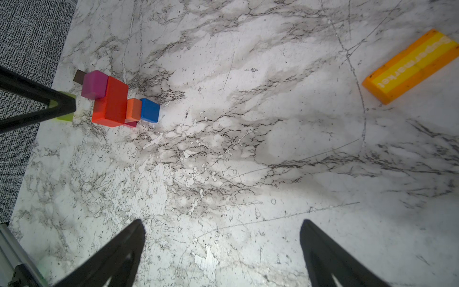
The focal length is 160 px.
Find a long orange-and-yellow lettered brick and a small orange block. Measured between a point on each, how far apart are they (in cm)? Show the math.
Long orange-and-yellow lettered brick: pixel (409, 67), depth ≈ 13.6 cm
Small orange block: pixel (133, 108), depth ≈ 23.9 cm
Difference in the image plane ≈ 29.1 cm
Depth difference = 23.9 - 13.6 = 10.3 cm
Straight-line distance = sqrt(difference in the image plane^2 + depth difference^2) = sqrt(29.1^2 + 10.3^2) = 30.9 cm
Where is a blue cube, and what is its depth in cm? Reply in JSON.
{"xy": [149, 110], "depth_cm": 26.0}
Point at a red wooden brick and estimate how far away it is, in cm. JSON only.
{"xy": [115, 99], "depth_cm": 22.9}
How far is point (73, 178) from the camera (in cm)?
35.5
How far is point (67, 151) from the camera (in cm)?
38.8
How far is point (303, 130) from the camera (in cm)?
17.4
